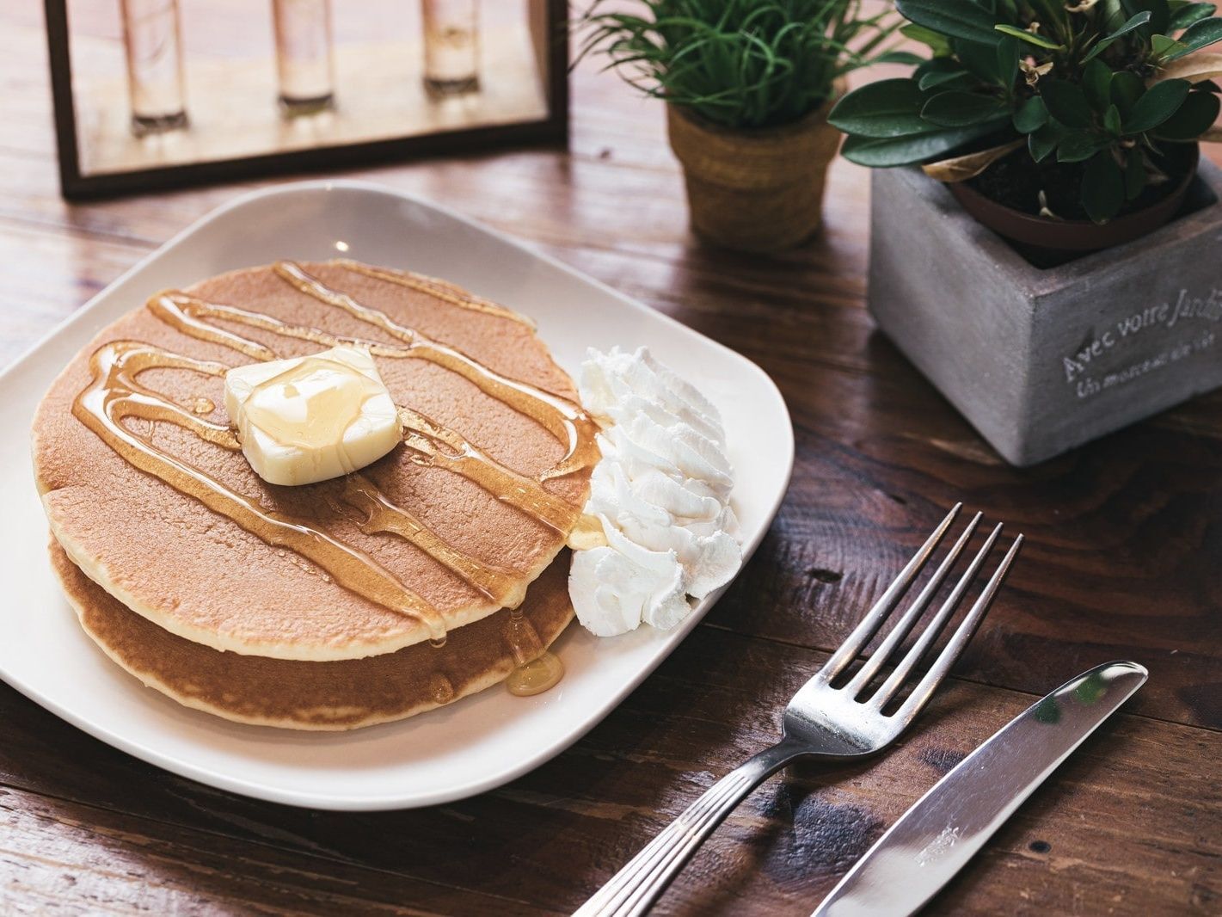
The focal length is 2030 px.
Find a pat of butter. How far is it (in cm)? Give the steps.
Position in the image: (312, 415)
Opposite edges: (230, 417), (397, 414)
Apparent size = √((397 - 230)² + (417 - 414)²) = 167 px
Real size ≈ 4.1 cm
Depth = focal length · real size / apparent size = 2030 · 4.1 / 167 = 49.8 cm
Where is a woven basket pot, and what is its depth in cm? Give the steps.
Position in the image: (754, 179)
Opposite edges: (684, 169), (823, 188)
Apparent size = √((823 - 684)² + (188 - 169)²) = 140 px
Real size ≈ 4.2 cm
Depth = focal length · real size / apparent size = 2030 · 4.2 / 140 = 60.9 cm
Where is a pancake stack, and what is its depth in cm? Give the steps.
Position in the image: (322, 549)
Opposite edges: (38, 485), (576, 515)
Apparent size = √((576 - 38)² + (515 - 485)²) = 539 px
Real size ≈ 13.2 cm
Depth = focal length · real size / apparent size = 2030 · 13.2 / 539 = 49.7 cm
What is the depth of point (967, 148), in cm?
54.7
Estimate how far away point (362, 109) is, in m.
0.671
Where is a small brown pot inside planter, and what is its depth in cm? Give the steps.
Position in the image: (1074, 229)
Opposite edges: (964, 209), (1182, 205)
Apparent size = √((1182 - 964)² + (209 - 205)²) = 218 px
Real size ≈ 5.7 cm
Depth = focal length · real size / apparent size = 2030 · 5.7 / 218 = 53.1 cm
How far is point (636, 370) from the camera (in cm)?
52.5
